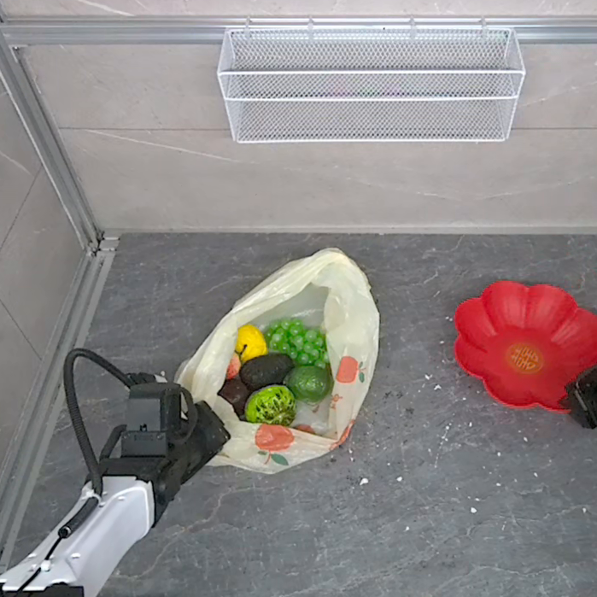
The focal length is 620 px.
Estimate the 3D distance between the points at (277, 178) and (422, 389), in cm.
47.5
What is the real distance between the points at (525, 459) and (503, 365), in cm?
15.9
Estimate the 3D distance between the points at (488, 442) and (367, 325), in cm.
25.8
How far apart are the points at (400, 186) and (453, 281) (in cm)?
20.7
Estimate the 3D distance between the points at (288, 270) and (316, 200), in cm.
29.3
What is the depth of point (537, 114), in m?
1.057
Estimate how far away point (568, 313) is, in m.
1.032
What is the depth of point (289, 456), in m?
0.893
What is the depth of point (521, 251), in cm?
120.9
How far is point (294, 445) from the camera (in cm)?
89.4
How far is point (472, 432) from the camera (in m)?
0.963
